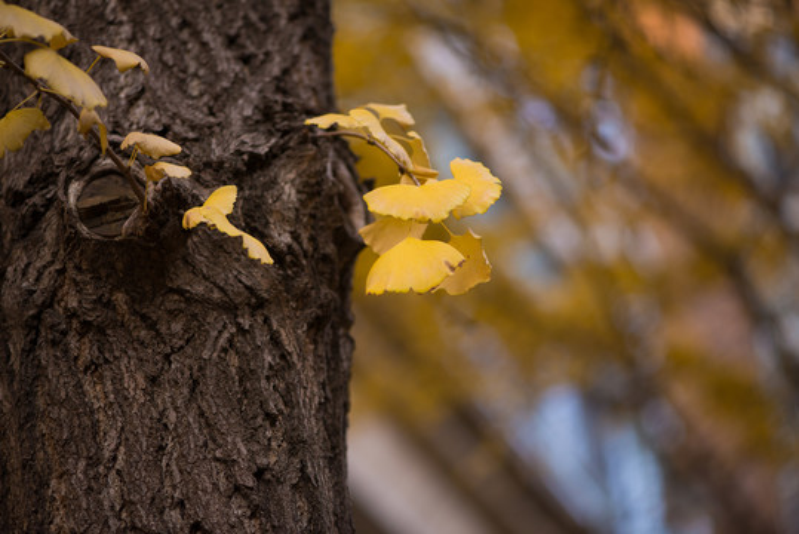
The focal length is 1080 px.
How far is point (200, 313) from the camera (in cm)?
74.8
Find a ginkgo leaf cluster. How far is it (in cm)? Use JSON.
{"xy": [417, 206], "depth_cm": 66.7}
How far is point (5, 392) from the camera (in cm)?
75.0
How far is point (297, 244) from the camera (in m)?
0.784
